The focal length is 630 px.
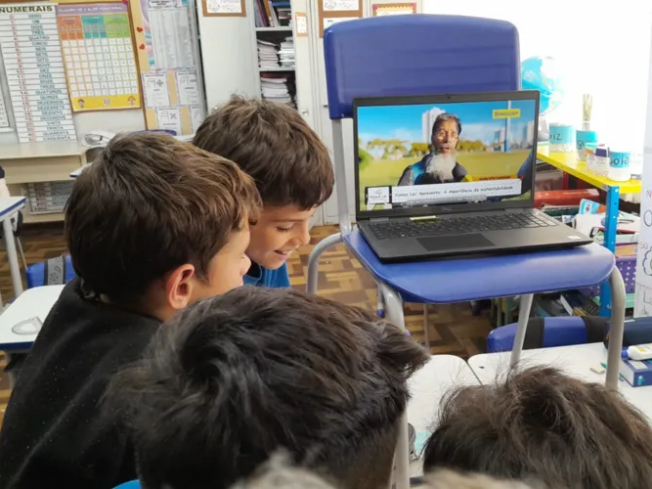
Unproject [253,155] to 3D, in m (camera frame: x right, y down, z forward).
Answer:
(-0.14, -0.17, 1.25)

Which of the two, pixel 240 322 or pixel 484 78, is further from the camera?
pixel 484 78

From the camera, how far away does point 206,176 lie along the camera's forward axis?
0.93 metres

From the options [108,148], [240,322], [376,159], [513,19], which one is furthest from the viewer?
[513,19]

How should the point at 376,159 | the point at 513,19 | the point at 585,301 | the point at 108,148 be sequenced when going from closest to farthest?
the point at 108,148
the point at 376,159
the point at 585,301
the point at 513,19

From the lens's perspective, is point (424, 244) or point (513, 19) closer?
point (424, 244)

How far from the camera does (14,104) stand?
14.9ft

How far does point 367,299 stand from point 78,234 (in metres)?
2.28

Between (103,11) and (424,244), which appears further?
(103,11)

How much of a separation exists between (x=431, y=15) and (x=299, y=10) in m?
3.04

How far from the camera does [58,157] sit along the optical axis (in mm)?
4177

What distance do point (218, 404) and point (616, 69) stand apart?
324 centimetres

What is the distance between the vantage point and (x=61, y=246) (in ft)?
14.2

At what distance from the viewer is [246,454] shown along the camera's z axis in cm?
43

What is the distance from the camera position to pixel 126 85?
4.52 meters

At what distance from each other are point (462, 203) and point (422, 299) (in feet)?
1.30

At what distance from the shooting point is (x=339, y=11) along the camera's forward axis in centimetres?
410

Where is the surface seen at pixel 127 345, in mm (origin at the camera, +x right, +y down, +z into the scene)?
(-237, 122, 786)

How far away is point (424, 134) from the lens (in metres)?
1.19

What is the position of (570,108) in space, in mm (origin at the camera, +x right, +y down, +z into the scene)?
(1381, -773, 3442)

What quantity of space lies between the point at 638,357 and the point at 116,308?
966 mm

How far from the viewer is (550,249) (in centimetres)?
101

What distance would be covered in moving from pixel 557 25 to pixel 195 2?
7.89 feet
